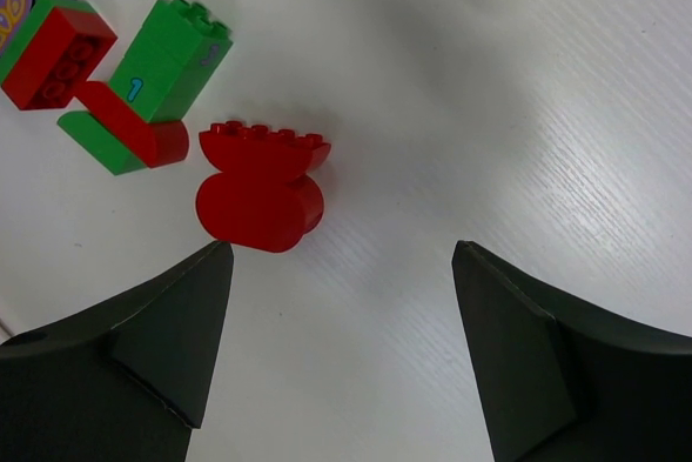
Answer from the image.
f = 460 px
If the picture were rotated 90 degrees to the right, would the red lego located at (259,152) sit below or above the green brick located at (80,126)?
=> below
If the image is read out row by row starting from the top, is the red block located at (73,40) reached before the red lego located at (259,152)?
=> yes
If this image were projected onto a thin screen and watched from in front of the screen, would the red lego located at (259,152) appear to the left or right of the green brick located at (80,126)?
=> right
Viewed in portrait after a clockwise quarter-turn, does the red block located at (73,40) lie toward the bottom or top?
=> top
